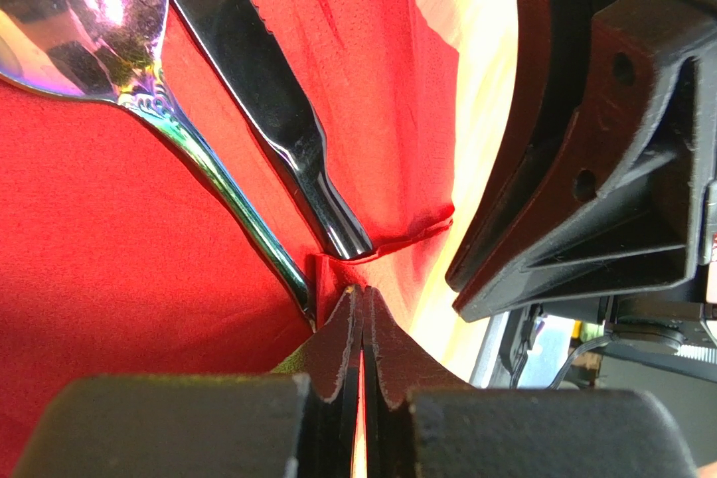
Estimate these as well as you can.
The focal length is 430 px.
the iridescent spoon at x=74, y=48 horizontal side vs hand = Left
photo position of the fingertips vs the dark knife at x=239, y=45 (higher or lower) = Lower
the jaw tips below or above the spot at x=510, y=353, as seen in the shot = Above
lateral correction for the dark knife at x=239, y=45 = Left 3 cm
